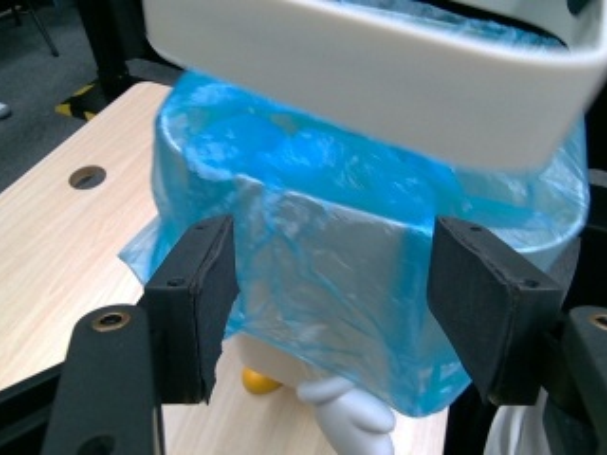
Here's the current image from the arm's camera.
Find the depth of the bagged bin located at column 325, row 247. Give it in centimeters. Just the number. 14
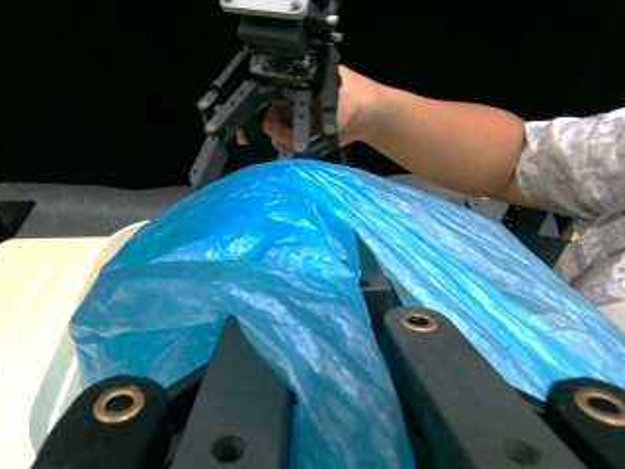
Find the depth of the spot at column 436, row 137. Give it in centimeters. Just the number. 44
